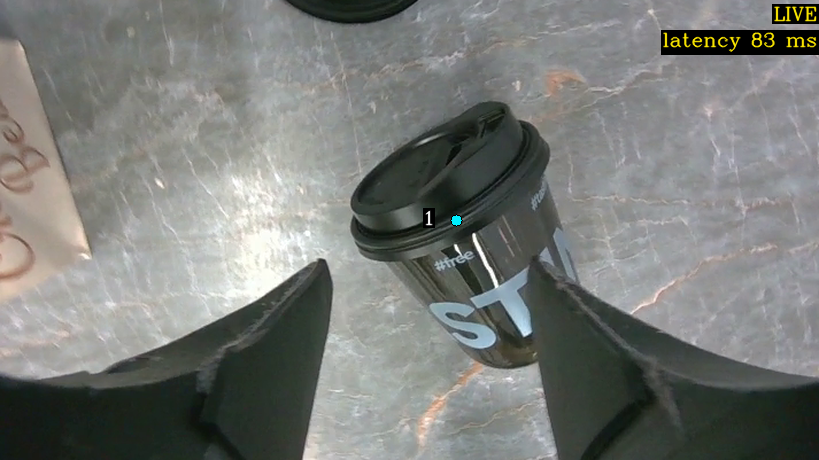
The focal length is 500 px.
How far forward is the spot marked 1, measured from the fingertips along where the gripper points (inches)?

about 1.2 in

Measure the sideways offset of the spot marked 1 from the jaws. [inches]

right 0.4 in

